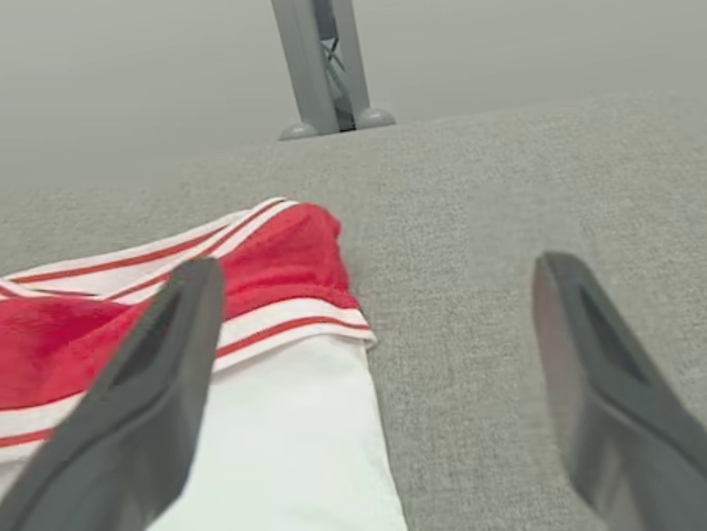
> Estimate how far from the lens point column 125, row 382 is. Round it.
9 centimeters
> Please report the distance between the lens and the point at column 258, row 509. Round it.
24 centimeters
> distance from camera to point column 293, row 337? Round it.
28 centimeters
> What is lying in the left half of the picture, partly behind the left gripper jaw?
It is a piece of red and white fabric with striped edges, which looks like a garment.
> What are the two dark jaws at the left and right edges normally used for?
They are used for gripping and picking up objects.
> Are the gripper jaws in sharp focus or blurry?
The gripper jaws look blurry.
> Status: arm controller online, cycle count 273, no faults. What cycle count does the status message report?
273 cycles
